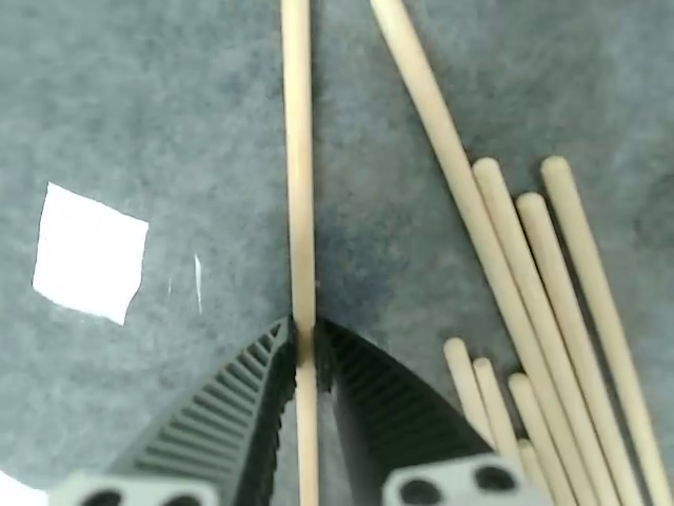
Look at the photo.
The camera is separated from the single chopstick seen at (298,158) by 10.1 cm.
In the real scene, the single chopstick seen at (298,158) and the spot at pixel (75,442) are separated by 9.7 cm, point to point.
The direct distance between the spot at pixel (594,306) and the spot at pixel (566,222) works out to 2.5 cm.
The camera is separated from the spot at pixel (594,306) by 11.9 cm.
